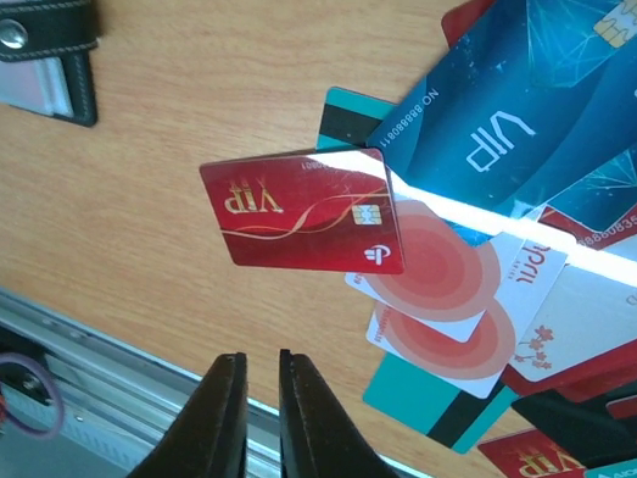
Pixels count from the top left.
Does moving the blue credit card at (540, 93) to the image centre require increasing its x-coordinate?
no
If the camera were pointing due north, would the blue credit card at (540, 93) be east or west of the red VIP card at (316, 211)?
east
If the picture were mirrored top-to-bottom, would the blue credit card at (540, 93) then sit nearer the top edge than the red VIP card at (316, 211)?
no
